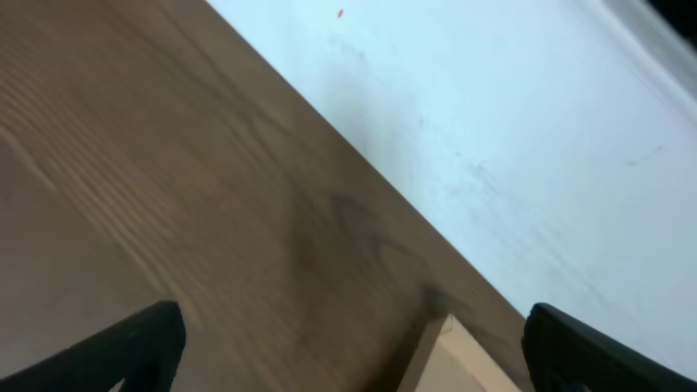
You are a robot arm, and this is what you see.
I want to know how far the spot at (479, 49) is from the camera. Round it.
The spot at (479, 49) sits about 0.40 m away.

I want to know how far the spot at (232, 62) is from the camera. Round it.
The spot at (232, 62) sits about 0.56 m away.

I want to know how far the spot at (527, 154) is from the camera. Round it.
The spot at (527, 154) sits about 0.44 m away.

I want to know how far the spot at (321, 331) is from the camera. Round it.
The spot at (321, 331) sits about 0.45 m away.

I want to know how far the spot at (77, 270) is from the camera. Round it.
The spot at (77, 270) sits about 0.37 m away.

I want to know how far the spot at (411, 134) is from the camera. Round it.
The spot at (411, 134) sits about 0.52 m away.

